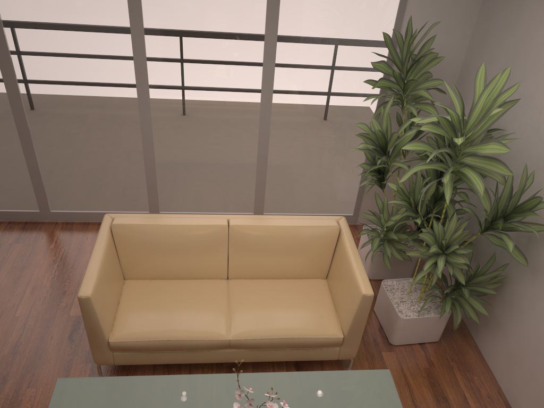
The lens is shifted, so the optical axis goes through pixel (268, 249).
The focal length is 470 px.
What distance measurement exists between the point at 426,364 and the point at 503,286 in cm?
79

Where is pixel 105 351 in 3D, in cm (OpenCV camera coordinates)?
(-105, 66, 302)

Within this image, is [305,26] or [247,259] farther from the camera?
[305,26]

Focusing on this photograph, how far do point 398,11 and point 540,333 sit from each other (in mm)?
2565

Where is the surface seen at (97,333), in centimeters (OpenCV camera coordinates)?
(-106, 52, 290)

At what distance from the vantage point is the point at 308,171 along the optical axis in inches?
175

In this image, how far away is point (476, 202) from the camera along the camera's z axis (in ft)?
12.2

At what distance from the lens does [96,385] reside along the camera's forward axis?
8.25 feet

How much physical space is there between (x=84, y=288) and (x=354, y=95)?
2.70m

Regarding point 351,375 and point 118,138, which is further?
point 118,138

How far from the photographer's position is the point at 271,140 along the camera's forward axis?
4.21m

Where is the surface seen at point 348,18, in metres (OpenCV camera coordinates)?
(0.62, -1.79, 3.63)

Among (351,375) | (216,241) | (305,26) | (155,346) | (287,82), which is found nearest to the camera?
(351,375)

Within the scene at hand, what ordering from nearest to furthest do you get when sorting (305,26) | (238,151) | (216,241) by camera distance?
(216,241)
(305,26)
(238,151)

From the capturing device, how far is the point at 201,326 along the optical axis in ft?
10.1

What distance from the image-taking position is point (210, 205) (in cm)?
459

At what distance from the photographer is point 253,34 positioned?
11.9ft

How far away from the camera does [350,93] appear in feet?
13.1

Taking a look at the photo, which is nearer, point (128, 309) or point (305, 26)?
point (128, 309)

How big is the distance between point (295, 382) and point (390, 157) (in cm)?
188

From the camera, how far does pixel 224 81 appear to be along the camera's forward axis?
3.85 metres

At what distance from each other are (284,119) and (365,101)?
0.72 meters

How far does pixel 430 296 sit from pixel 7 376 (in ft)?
9.92
